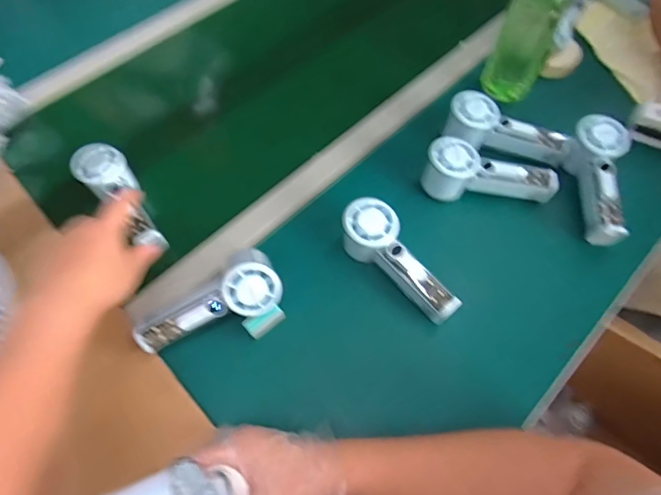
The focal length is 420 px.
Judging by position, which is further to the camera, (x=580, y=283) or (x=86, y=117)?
(x=86, y=117)

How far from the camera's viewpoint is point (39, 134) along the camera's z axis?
671 millimetres

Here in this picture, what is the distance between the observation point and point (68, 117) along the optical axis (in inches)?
51.26

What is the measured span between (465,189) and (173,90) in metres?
1.016

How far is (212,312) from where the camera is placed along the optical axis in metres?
0.432

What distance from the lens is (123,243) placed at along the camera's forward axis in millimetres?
413

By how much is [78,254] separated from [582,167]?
551 millimetres

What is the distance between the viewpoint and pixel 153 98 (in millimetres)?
1279

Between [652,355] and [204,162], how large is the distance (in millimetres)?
1274

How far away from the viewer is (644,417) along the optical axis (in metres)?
0.841

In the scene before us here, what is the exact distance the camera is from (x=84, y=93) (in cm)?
126.4

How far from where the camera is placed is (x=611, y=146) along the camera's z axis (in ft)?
1.616

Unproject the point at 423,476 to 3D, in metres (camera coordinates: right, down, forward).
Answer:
(0.076, 0.188, 0.345)

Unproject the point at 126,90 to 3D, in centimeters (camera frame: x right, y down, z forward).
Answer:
(-61.2, -47.2, 126.7)

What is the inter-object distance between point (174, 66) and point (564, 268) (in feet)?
3.678

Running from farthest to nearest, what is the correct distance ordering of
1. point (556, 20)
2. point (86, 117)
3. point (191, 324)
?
point (86, 117), point (556, 20), point (191, 324)

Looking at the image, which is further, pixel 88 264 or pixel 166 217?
pixel 166 217

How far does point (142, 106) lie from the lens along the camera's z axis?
1300 mm

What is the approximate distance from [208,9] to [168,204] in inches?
34.19

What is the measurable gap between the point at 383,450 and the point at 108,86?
1.315 m

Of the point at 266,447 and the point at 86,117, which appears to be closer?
the point at 266,447

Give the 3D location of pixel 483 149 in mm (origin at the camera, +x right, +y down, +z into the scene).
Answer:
(204, -131, 564)

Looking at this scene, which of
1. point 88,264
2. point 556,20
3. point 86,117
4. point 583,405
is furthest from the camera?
point 86,117
